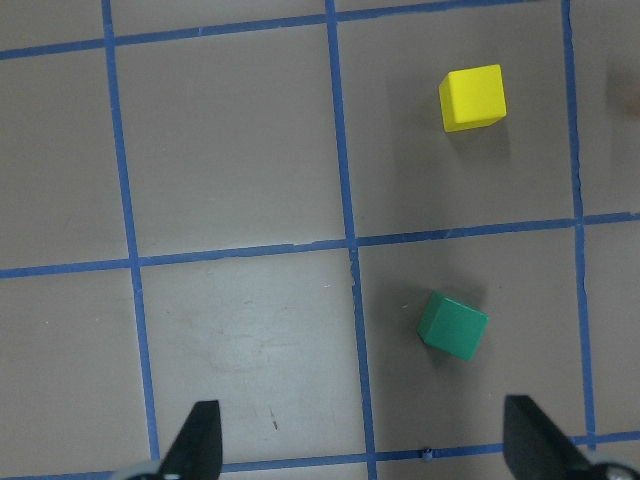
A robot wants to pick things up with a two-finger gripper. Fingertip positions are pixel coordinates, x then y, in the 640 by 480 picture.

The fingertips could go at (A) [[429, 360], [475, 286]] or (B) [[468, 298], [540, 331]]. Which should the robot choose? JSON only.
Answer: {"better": "A", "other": "finger_hits_object"}

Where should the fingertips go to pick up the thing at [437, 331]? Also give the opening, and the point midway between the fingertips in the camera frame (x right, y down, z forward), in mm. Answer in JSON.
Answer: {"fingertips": [[437, 356], [465, 288]], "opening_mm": 77, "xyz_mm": [132, 83, 476]}

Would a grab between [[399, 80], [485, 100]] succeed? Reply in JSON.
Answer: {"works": false, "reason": "finger_hits_object"}

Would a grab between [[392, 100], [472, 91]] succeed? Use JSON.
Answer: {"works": false, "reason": "finger_hits_object"}

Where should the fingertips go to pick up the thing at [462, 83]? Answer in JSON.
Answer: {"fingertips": [[460, 61], [476, 142]]}

